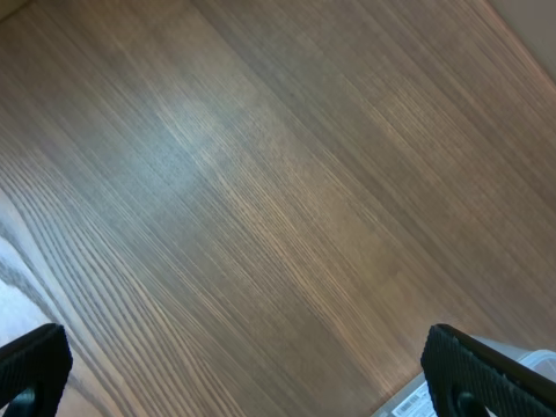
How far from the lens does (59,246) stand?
1.187 feet

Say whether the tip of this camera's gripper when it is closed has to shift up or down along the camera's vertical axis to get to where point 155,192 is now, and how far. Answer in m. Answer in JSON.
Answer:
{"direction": "up", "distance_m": 0.050}

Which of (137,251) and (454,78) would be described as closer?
(137,251)

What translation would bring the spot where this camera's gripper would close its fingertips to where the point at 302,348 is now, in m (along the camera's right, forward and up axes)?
(0.033, 0.295, -0.110)

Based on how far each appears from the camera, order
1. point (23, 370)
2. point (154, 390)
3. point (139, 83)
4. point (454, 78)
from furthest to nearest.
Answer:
point (454, 78)
point (139, 83)
point (154, 390)
point (23, 370)

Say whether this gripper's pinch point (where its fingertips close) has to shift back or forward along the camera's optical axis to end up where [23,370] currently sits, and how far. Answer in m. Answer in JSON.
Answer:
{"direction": "back", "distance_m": 0.022}

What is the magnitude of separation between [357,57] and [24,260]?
0.413 meters

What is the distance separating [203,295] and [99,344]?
0.371ft

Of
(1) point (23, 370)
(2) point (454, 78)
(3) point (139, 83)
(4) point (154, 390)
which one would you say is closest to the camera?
(1) point (23, 370)

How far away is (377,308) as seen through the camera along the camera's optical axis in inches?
15.93

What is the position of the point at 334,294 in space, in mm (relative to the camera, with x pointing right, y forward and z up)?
(58, 399, -90)

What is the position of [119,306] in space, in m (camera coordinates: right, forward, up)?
(-0.159, 0.366, -0.098)

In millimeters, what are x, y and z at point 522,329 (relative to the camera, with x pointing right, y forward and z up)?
(266, 427, -132)

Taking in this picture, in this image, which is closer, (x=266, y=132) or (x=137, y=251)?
(x=137, y=251)

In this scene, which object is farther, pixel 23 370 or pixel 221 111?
pixel 221 111

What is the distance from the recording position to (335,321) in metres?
0.397

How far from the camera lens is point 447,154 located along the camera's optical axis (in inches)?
17.02

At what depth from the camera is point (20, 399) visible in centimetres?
7.6

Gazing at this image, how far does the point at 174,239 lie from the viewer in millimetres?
379

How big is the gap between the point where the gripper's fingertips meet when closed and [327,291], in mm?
314

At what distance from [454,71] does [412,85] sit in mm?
54

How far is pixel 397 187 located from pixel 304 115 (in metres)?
0.129

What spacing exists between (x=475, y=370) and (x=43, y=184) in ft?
1.325

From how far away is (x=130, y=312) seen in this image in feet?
1.203

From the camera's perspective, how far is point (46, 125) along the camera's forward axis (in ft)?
1.214

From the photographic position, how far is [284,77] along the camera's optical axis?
0.413m

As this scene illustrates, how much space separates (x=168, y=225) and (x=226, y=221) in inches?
2.34
